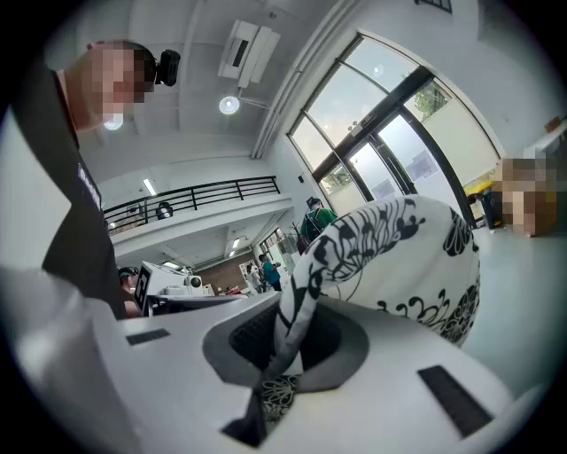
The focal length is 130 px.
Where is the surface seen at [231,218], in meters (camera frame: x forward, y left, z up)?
(3.088, 1.303, 0.150)

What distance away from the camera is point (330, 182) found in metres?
3.190

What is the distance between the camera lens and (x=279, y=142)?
12.391 ft

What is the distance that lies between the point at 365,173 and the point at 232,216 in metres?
3.150

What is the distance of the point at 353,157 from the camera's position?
2.515m

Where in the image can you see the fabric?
(400, 257)

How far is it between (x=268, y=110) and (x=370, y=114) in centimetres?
284.1

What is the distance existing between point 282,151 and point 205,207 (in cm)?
275.8

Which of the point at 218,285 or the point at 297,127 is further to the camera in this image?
the point at 218,285

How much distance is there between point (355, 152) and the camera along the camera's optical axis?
2439 mm

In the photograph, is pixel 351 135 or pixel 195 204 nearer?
pixel 351 135

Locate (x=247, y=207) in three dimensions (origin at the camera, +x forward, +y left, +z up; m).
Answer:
(3.365, 0.984, 0.437)

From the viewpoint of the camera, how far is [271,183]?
426.0cm

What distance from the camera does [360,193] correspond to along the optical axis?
2656mm

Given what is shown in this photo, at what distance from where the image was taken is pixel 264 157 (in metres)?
4.566

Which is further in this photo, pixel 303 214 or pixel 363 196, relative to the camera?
pixel 303 214

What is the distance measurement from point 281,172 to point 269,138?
3.867ft

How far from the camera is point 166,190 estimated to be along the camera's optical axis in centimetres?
282.9
